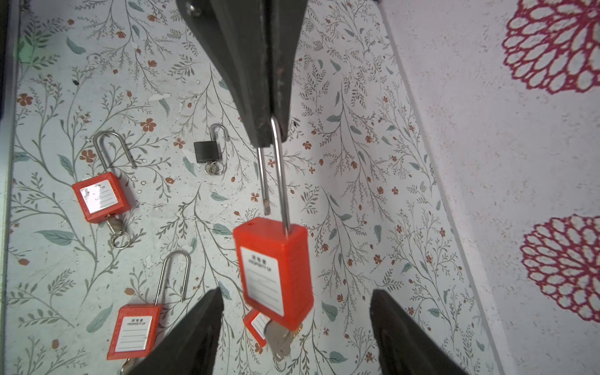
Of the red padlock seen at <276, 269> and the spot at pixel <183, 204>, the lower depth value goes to the red padlock seen at <276, 269>.
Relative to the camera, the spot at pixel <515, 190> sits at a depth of 16.6 inches.
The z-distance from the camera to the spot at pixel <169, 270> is 10.6 inches.
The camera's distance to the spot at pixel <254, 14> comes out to 2.9 inches.
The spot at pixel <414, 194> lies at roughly 18.3 inches from the camera.
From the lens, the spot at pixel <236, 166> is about 13.1 inches away.
